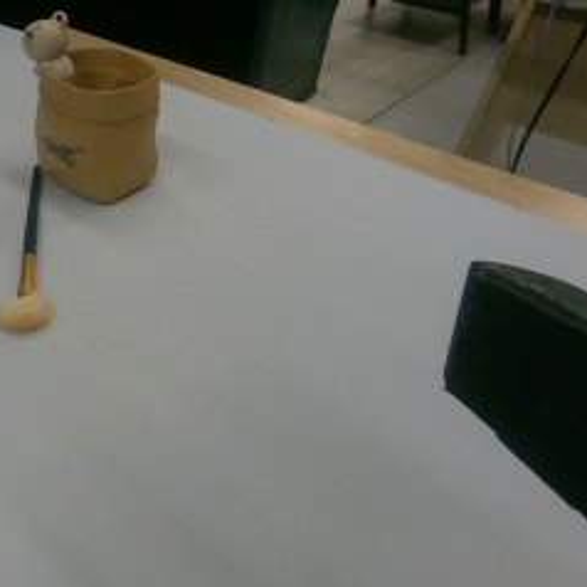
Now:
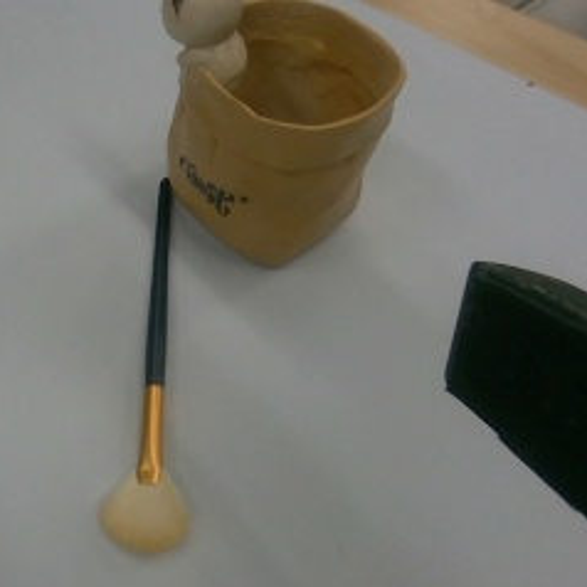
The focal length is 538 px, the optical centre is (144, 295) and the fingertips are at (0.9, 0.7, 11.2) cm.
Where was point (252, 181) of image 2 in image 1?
[83, 134]
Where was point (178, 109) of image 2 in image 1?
[38, 108]
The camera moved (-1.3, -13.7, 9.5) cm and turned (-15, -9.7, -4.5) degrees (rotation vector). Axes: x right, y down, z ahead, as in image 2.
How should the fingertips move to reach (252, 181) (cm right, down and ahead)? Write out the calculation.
Same point in image 1: (83, 134)
Lens distortion: small
With the camera's turn undone = (83, 134) rotated by (15, 9.7, 4.5) degrees = (193, -37)
Shift in y = -37 − 181 = -218 px
Pixels from centre = -37 − 295 = -332 px
Depth = (focal length × move down − pixels from centre × move ahead) ÷ shift = (538 × (-13.7) − (-332) × 9.5) ÷ (-218) = (-7370.6 − (-3154)) ÷ (-218) = -4216.6 ÷ (-218) = 19.3 cm
Right of the camera = (x − centre x) × depth ÷ focal length = (252 − 144) × 19.3 ÷ 538 = 3.9 cm
Down from the camera = (y − centre y) × depth ÷ focal length = (181 − 295) × 19.3 ÷ 538 = -4.1 cm
From the fingertips = (right, down, depth) − fingertips = (3.9, -4.1, 19.3) − (0.9, 0.7, 11.2) = (3.0, -4.8, 8.1) cm
If I closed now, would that point be between the fingertips? no
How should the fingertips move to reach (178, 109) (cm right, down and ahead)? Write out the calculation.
Same point in image 1: (38, 108)
Lens distortion: small
With the camera's turn undone = (38, 108) rotated by (15, 9.7, 4.5) degrees = (145, -70)
Shift in y = -70 − 109 = -179 px
Pixels from centre = -70 − 295 = -365 px
Depth = (focal length × move down − pixels from centre × move ahead) ÷ shift = (538 × (-13.7) − (-365) × 9.5) ÷ (-179) = (-7370.6 − (-3467.5)) ÷ (-179) = -3903.1 ÷ (-179) = 21.8 cm
Right of the camera = (x − centre x) × depth ÷ focal length = (178 − 144) × 21.8 ÷ 538 = 1.4 cm
Down from the camera = (y − centre y) × depth ÷ focal length = (109 − 295) × 21.8 ÷ 538 = -7.5 cm
From the fingertips = (right, down, depth) − fingertips = (1.4, -7.5, 21.8) − (0.9, 0.7, 11.2) = (0.5, -8.2, 10.6) cm
If I closed now, would that point be between the fingertips? no
